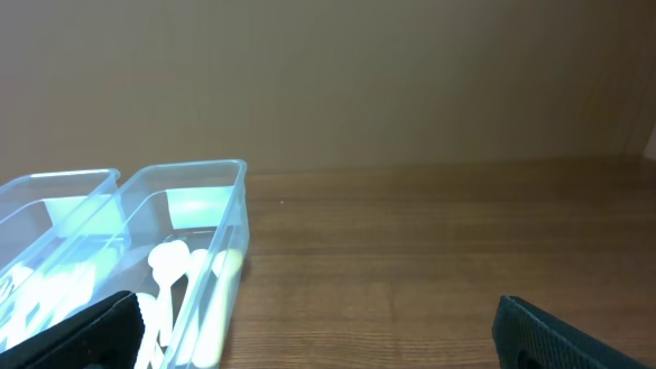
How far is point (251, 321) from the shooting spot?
0.337 meters

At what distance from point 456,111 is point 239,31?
1.184 feet

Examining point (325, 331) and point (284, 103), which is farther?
point (284, 103)

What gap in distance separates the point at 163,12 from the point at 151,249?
0.341m

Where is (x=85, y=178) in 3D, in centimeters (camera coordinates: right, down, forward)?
(-29.3, -0.7, 42.8)

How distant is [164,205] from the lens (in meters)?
0.451

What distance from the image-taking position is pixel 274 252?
42.9 cm

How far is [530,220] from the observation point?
0.467 meters

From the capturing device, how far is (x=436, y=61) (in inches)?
21.73

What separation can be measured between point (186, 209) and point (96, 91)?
28.8 centimetres

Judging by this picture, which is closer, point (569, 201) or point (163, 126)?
point (569, 201)

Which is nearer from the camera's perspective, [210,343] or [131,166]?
[210,343]

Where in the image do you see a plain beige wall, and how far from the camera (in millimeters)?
(410, 67), 557 millimeters

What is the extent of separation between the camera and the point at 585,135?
60.9 cm

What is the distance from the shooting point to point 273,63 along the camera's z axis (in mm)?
552

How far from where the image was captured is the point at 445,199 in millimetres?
524

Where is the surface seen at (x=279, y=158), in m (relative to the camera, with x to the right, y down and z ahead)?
(-0.084, -0.045, 0.627)

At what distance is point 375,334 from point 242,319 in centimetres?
12.3
